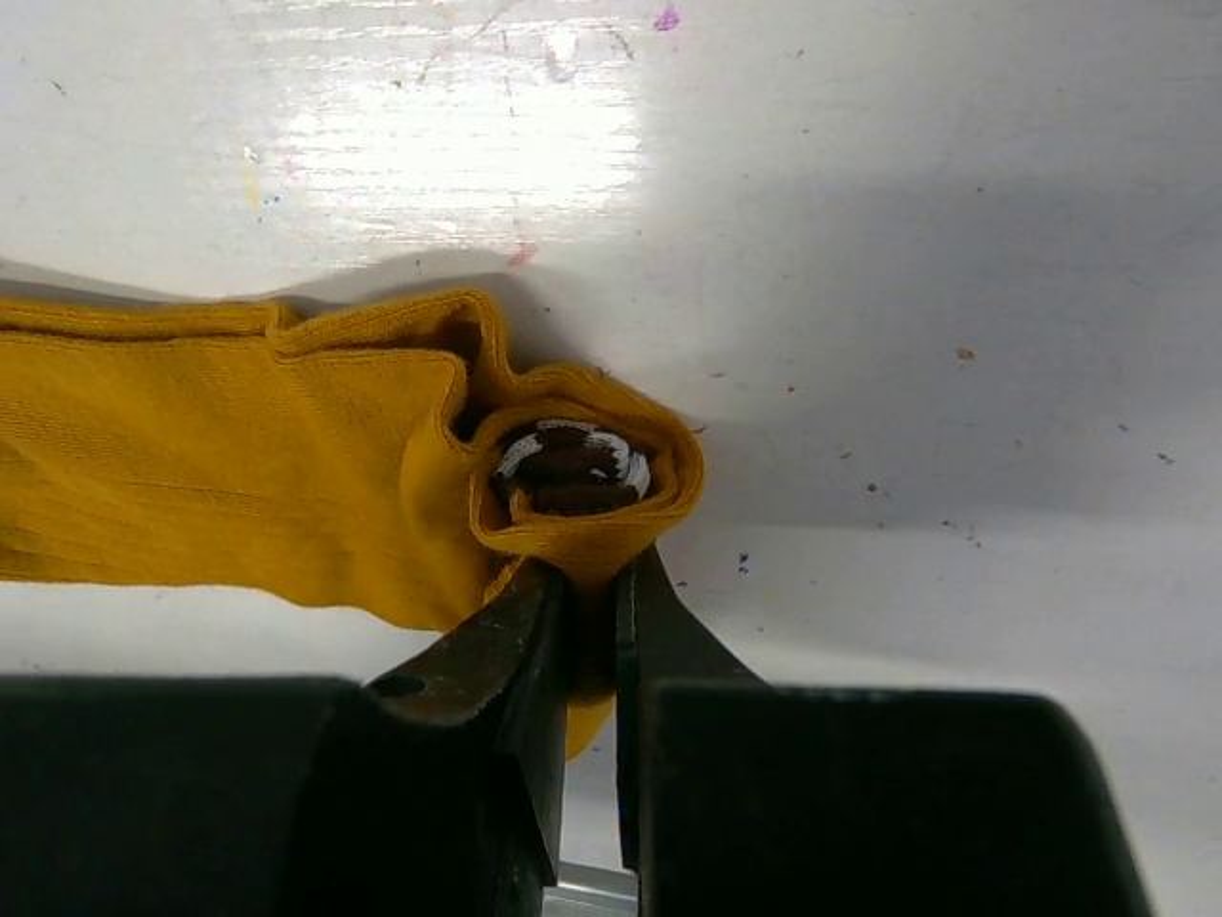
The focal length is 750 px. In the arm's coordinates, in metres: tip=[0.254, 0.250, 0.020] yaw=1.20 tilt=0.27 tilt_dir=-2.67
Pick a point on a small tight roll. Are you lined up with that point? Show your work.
Small tight roll: at (571, 470)
Spot straight below the gripper: (599, 547)
Offset right in the image ≈ -0.004 m
Offset up in the image ≈ 0.021 m
Image right, in the arm's axes = (cos(yaw), sin(yaw)) = (cos(1.20), sin(1.20)) = (0.362, 0.932)
Image up, in the arm's axes = (-sin(yaw), cos(yaw)) = (-0.932, 0.362)
Move = offset right × image right + offset up × image up = -0.004 × (0.362, 0.932) + 0.021 × (-0.932, 0.362) = (-0.021, 0.004) m
New position = tip + move = (0.254, 0.250) + (-0.021, 0.004) = (0.233, 0.254) m
Distance to move = √((-0.021)² + 0.004²) = 0.021 m
Lined up (within 0.02 m)? 0.021 ≥ 0.02, so no
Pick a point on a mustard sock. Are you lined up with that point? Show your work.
Mustard sock: at (231, 457)
Spot straight below the gripper: (599, 547)
Offset right in the image ≈ -0.083 m
Offset up in the image ≈ 0.006 m
Image right, in the arm's axes = (cos(yaw), sin(yaw)) = (cos(1.20), sin(1.20)) = (0.362, 0.932)
Image up, in the arm's axes = (-sin(yaw), cos(yaw)) = (-0.932, 0.362)
Move = offset right × image right + offset up × image up = -0.083 × (0.362, 0.932) + 0.006 × (-0.932, 0.362) = (-0.036, -0.075) m
New position = tip + move = (0.254, 0.250) + (-0.036, -0.075) = (0.218, 0.175) m
Distance to move = √((-0.036)² + (-0.075)²) = 0.083 m
Lined up (within 0.02 m)? 0.083 ≥ 0.02, so no
